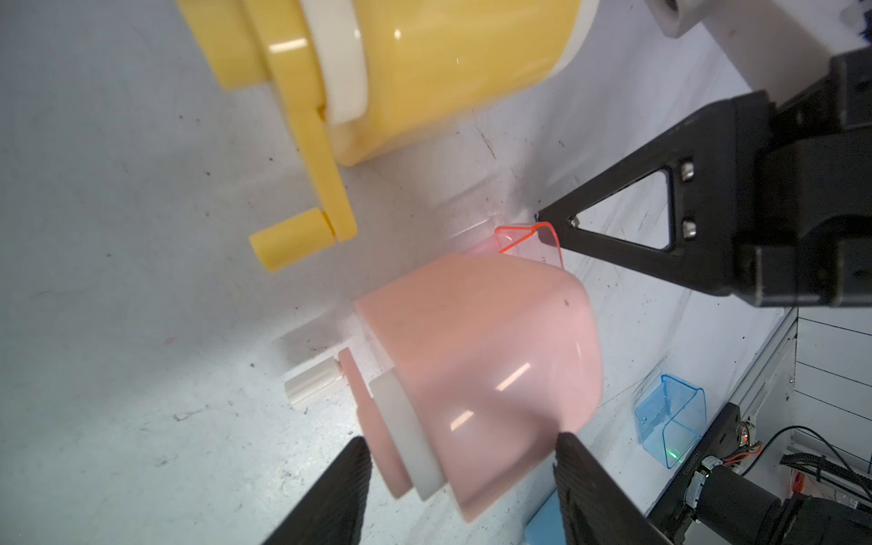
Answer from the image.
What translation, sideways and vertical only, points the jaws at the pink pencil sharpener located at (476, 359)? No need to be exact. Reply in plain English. To center the pink pencil sharpener located at (476, 359) on the tool axis, the gripper moves 1 cm to the right and 4 cm up.
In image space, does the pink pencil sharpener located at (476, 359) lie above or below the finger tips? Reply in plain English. In the camera image, the pink pencil sharpener located at (476, 359) is above the finger tips.
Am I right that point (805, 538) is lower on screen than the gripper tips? Yes.
